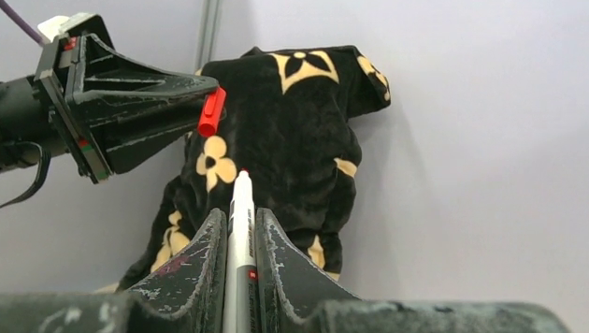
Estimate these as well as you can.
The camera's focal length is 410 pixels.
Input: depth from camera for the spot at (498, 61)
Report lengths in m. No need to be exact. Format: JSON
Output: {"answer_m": 0.70}
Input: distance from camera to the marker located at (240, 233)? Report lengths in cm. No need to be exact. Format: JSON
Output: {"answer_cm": 13}
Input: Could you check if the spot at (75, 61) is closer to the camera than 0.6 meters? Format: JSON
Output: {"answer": true}
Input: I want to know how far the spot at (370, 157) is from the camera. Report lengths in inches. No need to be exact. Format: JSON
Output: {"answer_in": 32}
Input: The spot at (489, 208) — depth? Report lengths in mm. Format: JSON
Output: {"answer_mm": 720}
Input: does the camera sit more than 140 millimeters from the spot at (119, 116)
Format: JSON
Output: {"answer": true}
